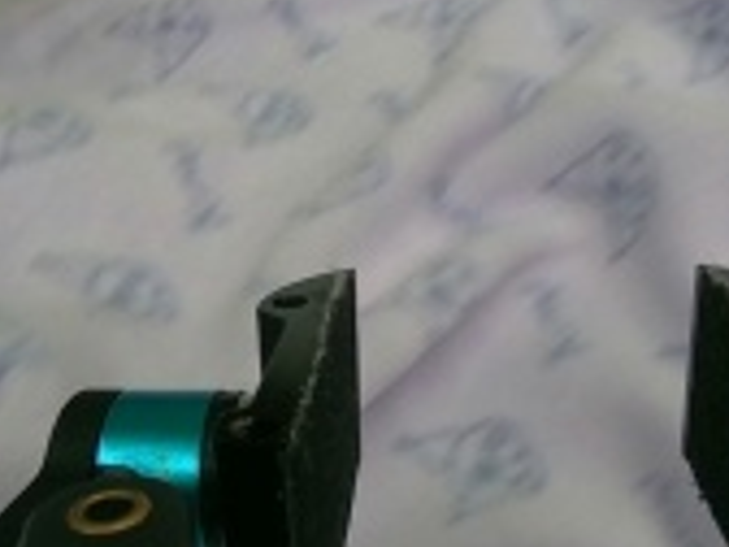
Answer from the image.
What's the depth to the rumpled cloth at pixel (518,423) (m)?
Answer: 0.190m
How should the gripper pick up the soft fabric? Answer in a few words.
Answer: Pinch a raised fold gently.
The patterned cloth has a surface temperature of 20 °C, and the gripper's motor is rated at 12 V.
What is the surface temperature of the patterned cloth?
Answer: The patterned cloth has a surface temperature of 20 °C.
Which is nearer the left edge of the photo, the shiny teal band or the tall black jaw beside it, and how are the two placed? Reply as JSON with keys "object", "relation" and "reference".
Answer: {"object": "shiny teal band", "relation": "left of", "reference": "tall black jaw"}
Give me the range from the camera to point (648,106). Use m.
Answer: 0.237m
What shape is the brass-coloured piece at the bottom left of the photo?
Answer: It is a round ring with a hole in the middle.
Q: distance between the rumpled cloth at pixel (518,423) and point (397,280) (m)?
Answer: 0.046m
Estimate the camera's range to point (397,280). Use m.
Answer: 0.217m
